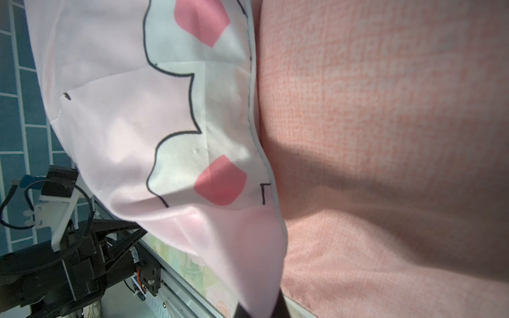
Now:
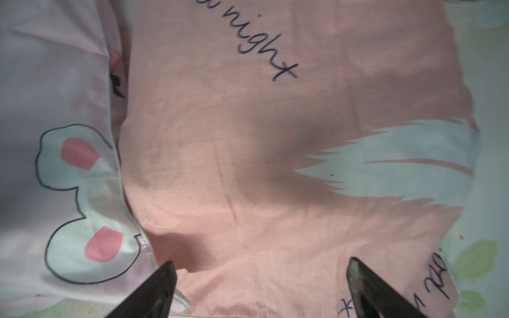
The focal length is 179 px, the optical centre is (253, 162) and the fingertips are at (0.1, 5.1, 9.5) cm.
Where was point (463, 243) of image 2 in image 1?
out of view
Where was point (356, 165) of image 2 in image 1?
out of view
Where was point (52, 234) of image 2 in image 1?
[157, 146]
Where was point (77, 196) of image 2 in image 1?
[191, 91]
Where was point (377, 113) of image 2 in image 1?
out of view
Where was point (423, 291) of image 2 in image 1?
out of view
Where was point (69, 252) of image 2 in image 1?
[176, 183]
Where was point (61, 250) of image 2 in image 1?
[166, 176]
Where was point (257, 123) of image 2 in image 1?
out of view
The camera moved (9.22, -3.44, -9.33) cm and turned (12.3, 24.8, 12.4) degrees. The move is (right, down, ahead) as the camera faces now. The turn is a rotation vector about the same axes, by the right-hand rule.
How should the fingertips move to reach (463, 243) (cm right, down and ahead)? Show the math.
In image 1: out of view, so can't triangulate
Depth ≈ 20.3 cm
Right of the camera ≈ 23.9 cm
Down from the camera ≈ 8.7 cm
Offset = (right, down, depth) - fingertips = (23.9, 8.7, 20.3) - (0.1, 5.1, 9.5) = (23.8, 3.6, 10.8) cm
Between the fingers? no
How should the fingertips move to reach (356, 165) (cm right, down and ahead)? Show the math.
In image 1: out of view, so can't triangulate
Depth ≈ 14.3 cm
Right of the camera = (x - centre x) * depth / focal length = (356 - 253) * 14.3 / 179 = 8.2 cm
Down from the camera = (y - centre y) * depth / focal length = (165 - 162) * 14.3 / 179 = 0.2 cm
Offset = (right, down, depth) - fingertips = (8.2, 0.2, 14.3) - (0.1, 5.1, 9.5) = (8.1, -4.9, 4.8) cm
Between the fingers? no
